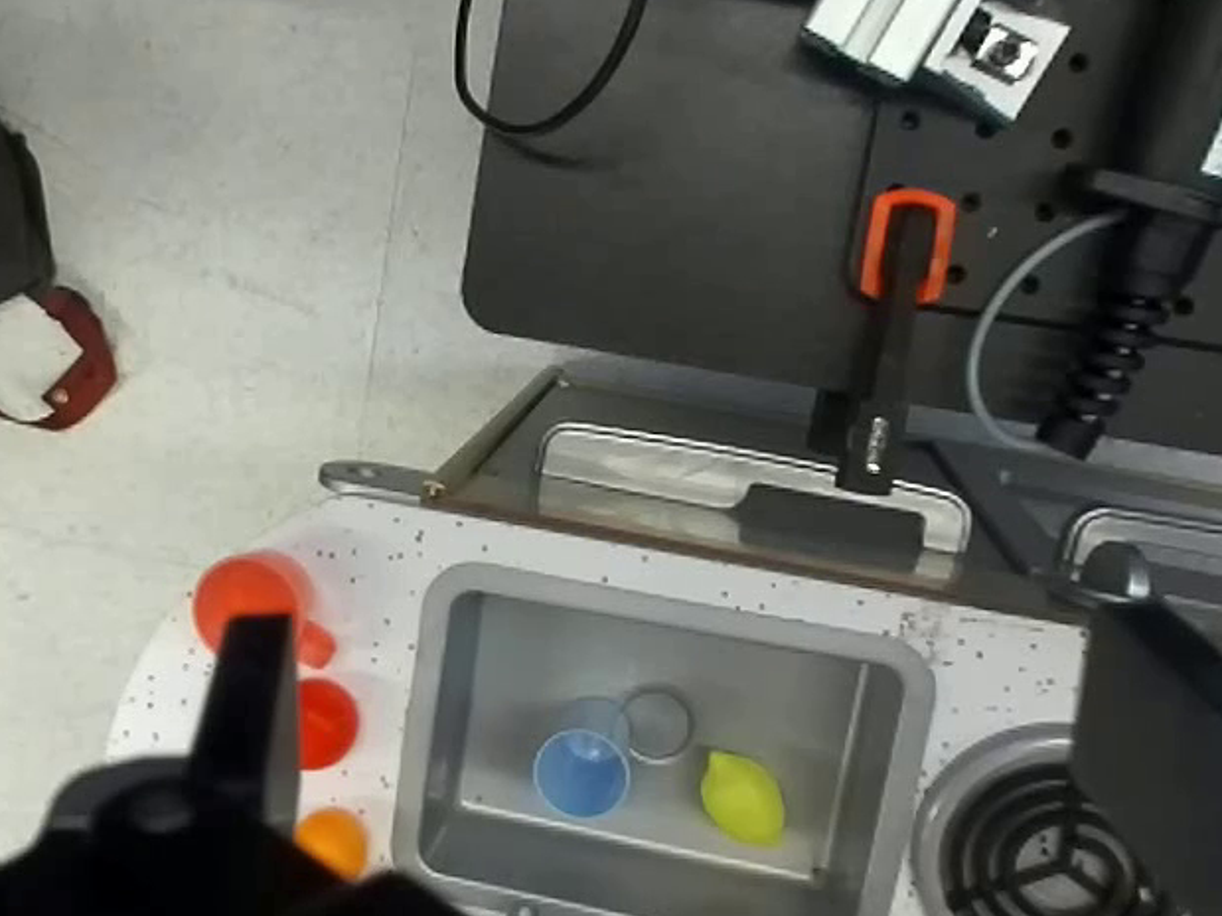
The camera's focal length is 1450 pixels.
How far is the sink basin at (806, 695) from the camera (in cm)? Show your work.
Physical size: about 25.8 cm
Opposite edges: (410, 727), (911, 819)
Size in the image = sqrt((911 - 410)^2 + (819 - 727)^2) = 509 px
Distance from the camera = focal length * physical size / size in the image = 1450 * 25.8 / 509 = 73.5 cm
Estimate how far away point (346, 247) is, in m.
1.30
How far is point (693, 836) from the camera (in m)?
0.80
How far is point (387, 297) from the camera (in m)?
1.30
